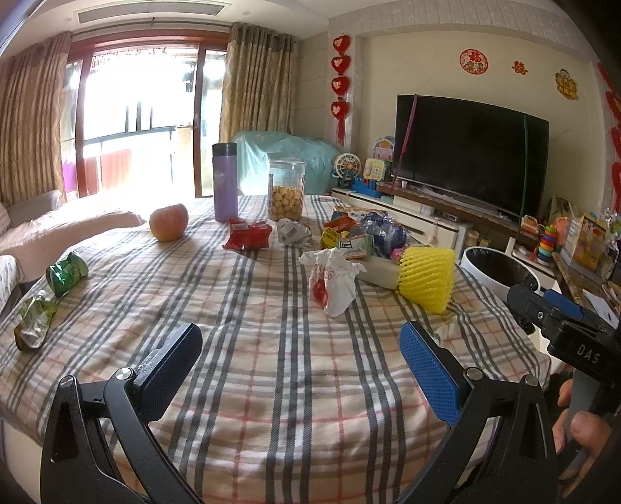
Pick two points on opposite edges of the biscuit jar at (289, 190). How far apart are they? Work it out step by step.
True size ~ 8.9 cm
Endpoints: (267, 190), (303, 191)
Apparent size = sqrt((303 - 267)**2 + (191 - 190)**2) = 36 px
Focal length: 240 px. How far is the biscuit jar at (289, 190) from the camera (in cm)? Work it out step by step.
Depth = focal length * true size / apparent size = 240 * 8.9 / 36 = 59.3 cm
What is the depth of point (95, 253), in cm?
36.8
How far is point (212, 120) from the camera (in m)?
2.258
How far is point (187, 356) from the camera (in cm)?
8.7
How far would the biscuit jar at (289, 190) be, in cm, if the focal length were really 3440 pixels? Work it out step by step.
Depth = focal length * true size / apparent size = 3440 * 8.9 / 36 = 850.4 cm
